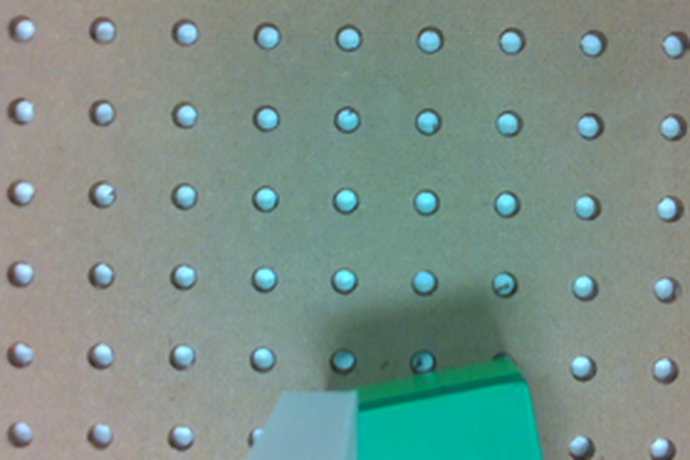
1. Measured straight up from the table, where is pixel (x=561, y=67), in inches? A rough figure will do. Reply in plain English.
Its height is 0 inches.
